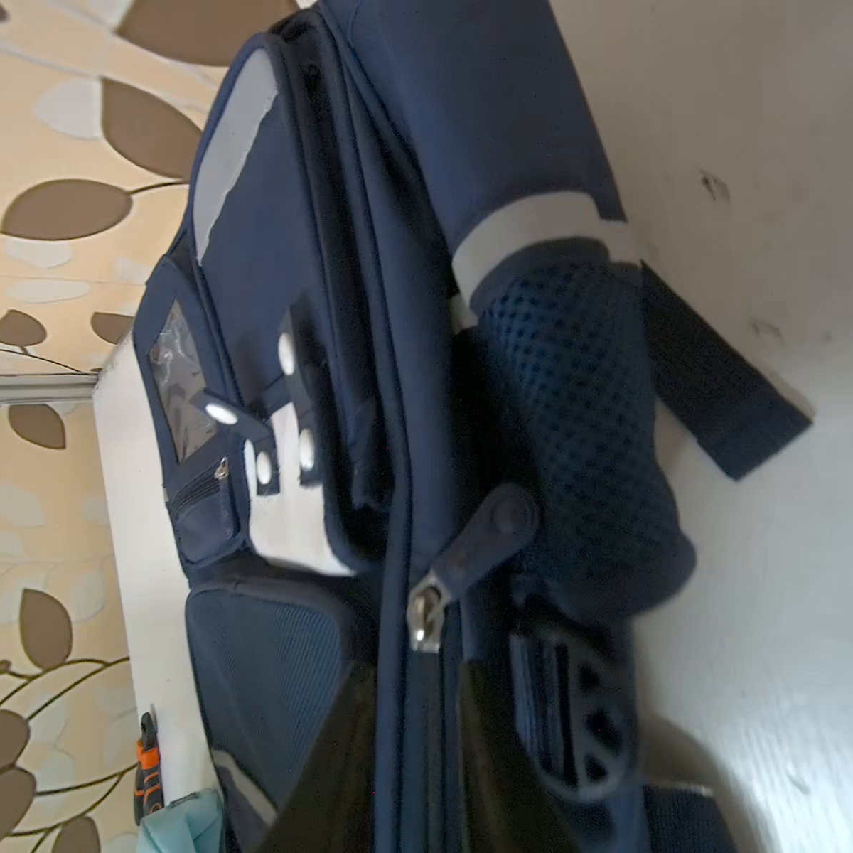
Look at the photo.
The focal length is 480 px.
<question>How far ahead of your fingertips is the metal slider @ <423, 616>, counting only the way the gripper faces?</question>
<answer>Roughly 2.0 cm ahead of the tips.</answer>
